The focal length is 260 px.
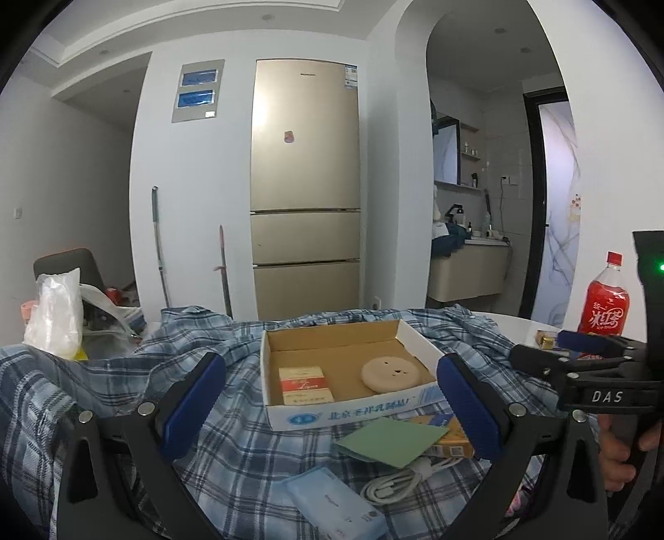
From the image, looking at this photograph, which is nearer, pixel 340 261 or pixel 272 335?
pixel 272 335

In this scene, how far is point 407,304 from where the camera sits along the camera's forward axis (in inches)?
59.67

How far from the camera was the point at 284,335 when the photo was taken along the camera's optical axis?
1.315 ft

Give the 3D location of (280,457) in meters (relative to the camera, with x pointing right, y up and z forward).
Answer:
(-0.050, -0.172, 0.202)

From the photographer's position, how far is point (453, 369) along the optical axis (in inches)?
3.69

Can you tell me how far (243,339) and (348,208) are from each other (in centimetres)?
91.5

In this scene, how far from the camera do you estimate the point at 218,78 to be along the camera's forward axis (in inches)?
47.80

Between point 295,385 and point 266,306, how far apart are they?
0.968m

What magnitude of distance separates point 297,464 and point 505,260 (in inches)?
78.71

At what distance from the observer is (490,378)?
11.92 inches

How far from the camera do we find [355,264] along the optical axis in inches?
50.00

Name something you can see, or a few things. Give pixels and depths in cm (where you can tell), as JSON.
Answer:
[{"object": "plastic bag", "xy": [54, 316]}, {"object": "coiled white cable", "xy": [399, 482]}, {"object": "blue tissue pack", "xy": [332, 507]}, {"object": "green folded sheet", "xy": [390, 440], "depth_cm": 21.0}, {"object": "blue plaid shirt", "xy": [233, 440], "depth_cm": 20.8}, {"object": "round beige puff", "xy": [392, 374], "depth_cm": 32.3}]

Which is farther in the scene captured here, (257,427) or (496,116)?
(496,116)

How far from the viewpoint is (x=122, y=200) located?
8.377 ft

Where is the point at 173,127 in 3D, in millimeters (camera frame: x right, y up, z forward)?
(-1067, 1024, 1239)

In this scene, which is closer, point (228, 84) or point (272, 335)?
point (272, 335)

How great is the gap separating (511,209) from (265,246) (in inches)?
77.78

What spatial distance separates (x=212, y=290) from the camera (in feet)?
5.250
